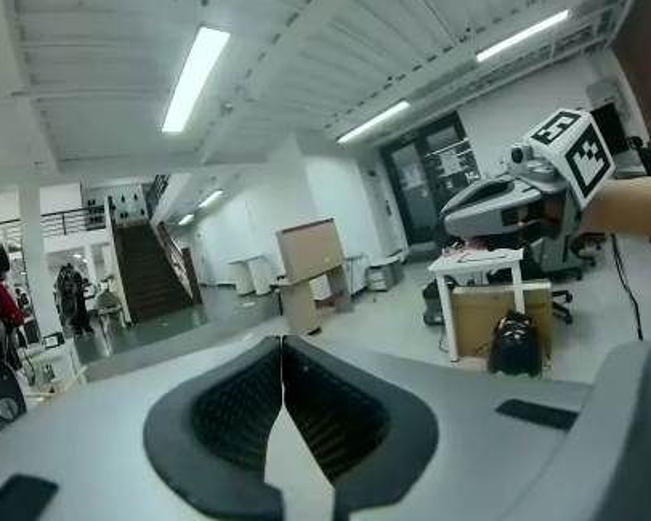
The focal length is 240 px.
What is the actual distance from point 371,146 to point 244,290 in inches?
163.31

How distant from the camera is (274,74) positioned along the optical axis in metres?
1.734

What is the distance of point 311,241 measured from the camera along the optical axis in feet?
9.638

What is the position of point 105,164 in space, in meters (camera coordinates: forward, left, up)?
(2.166, 2.857, 1.195)

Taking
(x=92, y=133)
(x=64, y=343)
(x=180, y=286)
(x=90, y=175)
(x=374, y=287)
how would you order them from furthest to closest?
(x=180, y=286)
(x=374, y=287)
(x=90, y=175)
(x=92, y=133)
(x=64, y=343)

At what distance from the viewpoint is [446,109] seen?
3.751m

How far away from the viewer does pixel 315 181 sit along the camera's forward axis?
3695mm

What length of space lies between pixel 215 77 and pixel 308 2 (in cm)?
109.8

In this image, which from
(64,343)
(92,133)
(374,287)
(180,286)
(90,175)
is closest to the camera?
(64,343)

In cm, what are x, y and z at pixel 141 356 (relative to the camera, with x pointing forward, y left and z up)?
(254.5, 230.9, -136.9)

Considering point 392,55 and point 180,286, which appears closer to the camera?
point 392,55

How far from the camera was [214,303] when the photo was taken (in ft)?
14.871

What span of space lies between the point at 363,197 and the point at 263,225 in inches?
78.55

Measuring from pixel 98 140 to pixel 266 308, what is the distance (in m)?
3.515

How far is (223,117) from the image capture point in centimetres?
237.5

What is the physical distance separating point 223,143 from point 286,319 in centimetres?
293.0

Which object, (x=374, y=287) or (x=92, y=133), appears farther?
(x=374, y=287)

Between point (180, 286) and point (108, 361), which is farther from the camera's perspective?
point (180, 286)

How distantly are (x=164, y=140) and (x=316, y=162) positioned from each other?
2.366 metres

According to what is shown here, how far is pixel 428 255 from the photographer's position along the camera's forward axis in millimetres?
5135

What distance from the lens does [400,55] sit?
2.202 m

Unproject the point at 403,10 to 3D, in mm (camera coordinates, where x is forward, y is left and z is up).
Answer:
(1493, -840, 2173)

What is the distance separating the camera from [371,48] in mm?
1983
